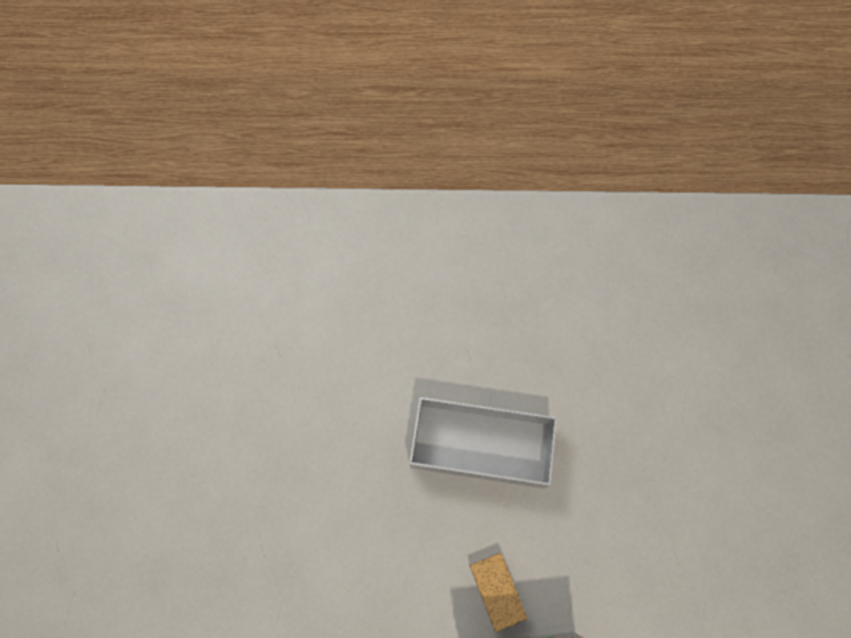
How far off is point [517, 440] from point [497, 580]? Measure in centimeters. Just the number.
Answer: 12.6
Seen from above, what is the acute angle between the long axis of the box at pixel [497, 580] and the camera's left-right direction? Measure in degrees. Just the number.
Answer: 69
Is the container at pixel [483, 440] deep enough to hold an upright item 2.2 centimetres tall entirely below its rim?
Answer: Yep
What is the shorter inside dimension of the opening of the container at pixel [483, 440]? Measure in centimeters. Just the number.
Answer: 5.7
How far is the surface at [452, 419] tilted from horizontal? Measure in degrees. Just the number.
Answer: 1
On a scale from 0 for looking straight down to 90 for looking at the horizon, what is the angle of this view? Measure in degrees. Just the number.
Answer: 18
